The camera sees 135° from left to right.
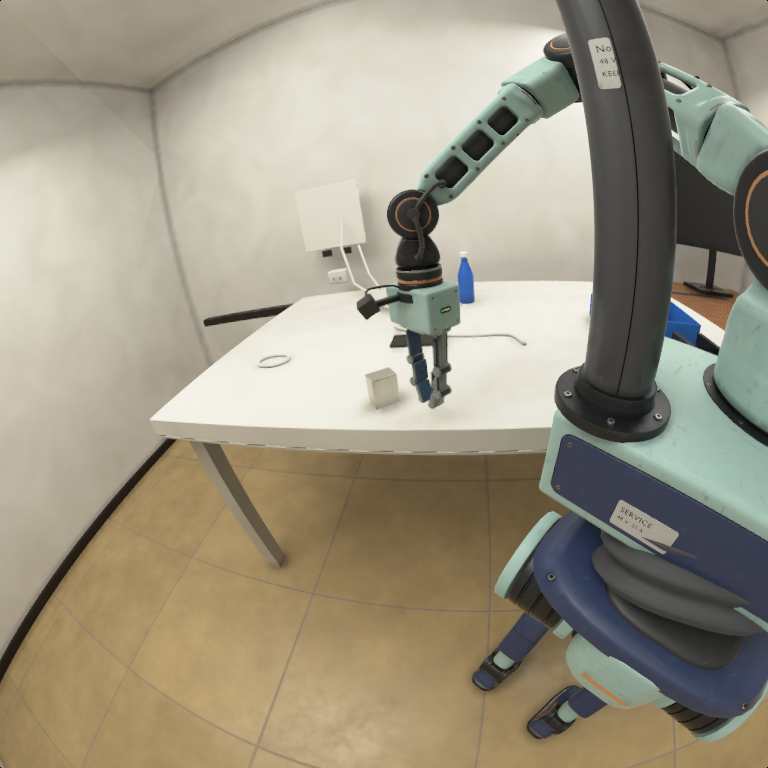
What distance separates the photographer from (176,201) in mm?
1700

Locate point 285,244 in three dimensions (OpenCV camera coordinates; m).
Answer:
(-0.587, -0.831, 1.767)

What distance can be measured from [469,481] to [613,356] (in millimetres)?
1290

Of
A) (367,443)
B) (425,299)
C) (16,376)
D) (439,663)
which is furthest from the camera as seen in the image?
(16,376)

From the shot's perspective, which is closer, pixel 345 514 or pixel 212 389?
pixel 212 389

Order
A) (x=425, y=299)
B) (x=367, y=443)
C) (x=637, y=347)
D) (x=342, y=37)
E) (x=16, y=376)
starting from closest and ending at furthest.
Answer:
(x=637, y=347)
(x=425, y=299)
(x=367, y=443)
(x=16, y=376)
(x=342, y=37)

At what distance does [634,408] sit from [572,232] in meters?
1.73

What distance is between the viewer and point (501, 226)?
4.919 ft

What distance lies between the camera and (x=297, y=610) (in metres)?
0.91

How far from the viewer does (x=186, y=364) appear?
208.4 centimetres

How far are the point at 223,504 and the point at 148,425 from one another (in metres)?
0.87

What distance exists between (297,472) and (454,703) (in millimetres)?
1235

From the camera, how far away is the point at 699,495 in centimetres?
11.3

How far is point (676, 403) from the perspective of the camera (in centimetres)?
17.1

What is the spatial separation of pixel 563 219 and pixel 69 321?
2.69m

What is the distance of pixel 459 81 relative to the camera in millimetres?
1124

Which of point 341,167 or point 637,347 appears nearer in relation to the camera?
point 637,347

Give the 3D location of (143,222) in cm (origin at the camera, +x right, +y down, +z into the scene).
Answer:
(-159.1, -106.9, 156.3)

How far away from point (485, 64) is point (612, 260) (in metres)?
1.85

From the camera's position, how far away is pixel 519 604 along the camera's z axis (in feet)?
0.87

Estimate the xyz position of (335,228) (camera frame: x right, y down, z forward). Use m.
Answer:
(-0.250, -0.802, 1.543)

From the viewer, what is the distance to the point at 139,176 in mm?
1431

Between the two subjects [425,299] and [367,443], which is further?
[367,443]
